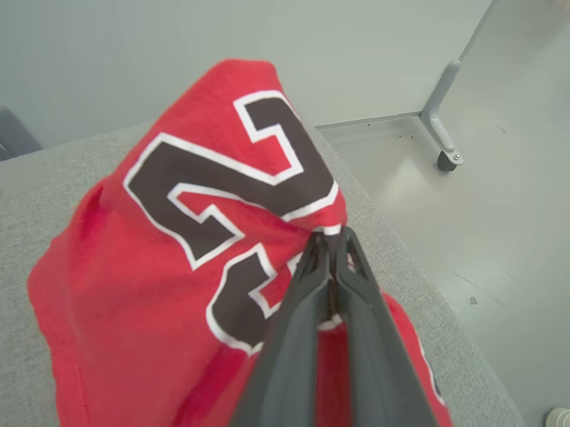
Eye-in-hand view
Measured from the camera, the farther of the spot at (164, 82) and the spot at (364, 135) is the spot at (364, 135).
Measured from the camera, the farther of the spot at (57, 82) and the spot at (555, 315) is the spot at (555, 315).
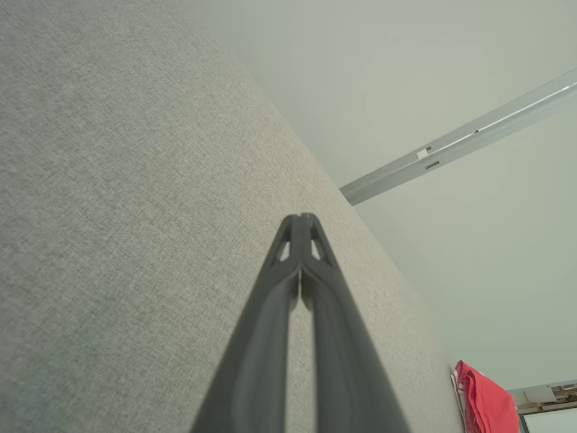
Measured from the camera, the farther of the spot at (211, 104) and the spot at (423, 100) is the spot at (423, 100).
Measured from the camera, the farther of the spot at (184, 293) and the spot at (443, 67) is the spot at (443, 67).
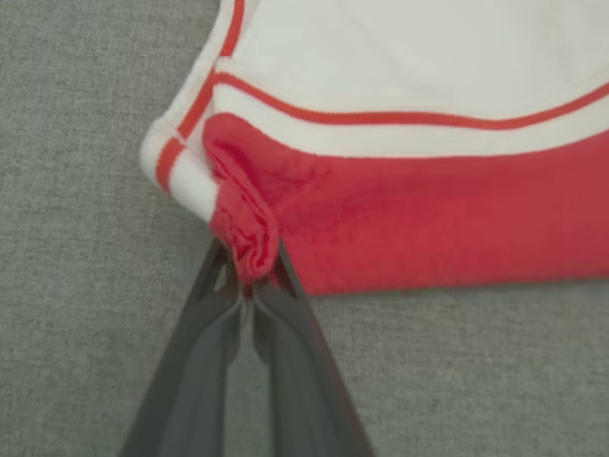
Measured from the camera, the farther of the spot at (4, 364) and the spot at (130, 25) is the spot at (130, 25).
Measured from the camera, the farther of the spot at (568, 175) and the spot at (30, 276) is the spot at (568, 175).
